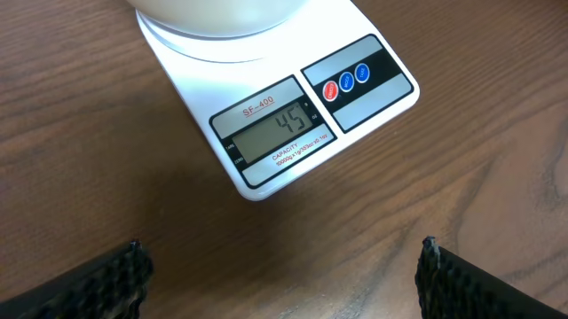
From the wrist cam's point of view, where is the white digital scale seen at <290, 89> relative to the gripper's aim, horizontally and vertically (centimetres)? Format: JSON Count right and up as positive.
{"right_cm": 0, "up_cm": 3}
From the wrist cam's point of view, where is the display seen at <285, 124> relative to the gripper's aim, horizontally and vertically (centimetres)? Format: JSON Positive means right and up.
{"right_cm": 0, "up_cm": 1}
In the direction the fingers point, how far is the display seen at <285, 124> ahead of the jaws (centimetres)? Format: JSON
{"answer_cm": 11}
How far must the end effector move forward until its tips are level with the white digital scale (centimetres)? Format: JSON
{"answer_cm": 13}
